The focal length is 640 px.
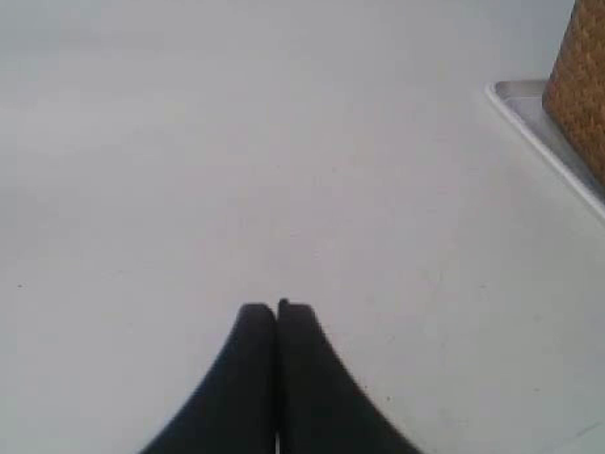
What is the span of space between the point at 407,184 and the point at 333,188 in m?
0.053

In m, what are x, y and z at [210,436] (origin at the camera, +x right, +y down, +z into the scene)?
(-0.011, 0.024, 0.077)

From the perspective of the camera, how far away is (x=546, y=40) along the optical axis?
704 mm

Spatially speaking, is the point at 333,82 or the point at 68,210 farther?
the point at 333,82

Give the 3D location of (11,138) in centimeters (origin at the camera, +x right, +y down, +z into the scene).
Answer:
(-19.1, -5.8, 41.3)

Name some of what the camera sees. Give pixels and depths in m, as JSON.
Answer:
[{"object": "tray", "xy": [593, 197], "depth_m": 0.452}]

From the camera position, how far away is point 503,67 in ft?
2.051

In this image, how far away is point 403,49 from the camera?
2.071 ft

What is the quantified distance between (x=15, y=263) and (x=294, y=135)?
0.716 ft

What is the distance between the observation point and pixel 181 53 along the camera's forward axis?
0.552m

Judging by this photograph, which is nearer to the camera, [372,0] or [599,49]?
[599,49]

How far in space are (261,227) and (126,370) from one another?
12.4 centimetres

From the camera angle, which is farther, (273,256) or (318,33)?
(318,33)

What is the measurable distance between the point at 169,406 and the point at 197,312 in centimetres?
5.4

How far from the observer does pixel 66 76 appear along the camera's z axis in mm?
488

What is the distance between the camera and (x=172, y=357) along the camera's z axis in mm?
301

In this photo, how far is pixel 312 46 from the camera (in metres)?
0.606

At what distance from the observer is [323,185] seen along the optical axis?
16.78 inches
